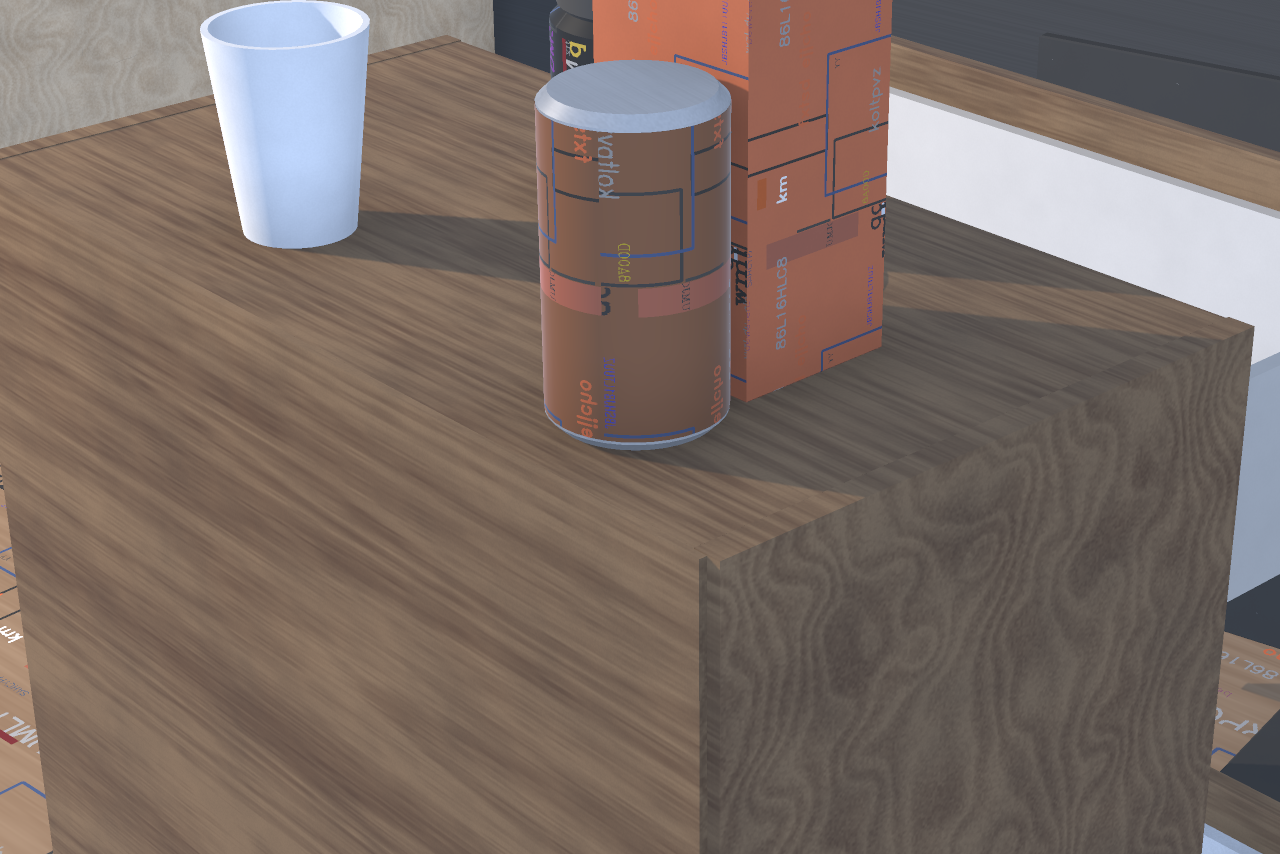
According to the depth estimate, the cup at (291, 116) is 102.7 cm from the camera.
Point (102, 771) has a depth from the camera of 123.7 cm.
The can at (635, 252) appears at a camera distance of 84.9 cm.
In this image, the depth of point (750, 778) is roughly 85.9 cm.
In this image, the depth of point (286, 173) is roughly 104.0 cm.
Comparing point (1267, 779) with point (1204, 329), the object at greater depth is point (1267, 779).
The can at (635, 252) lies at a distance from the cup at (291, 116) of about 23.5 cm.
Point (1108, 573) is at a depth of 96.2 cm.
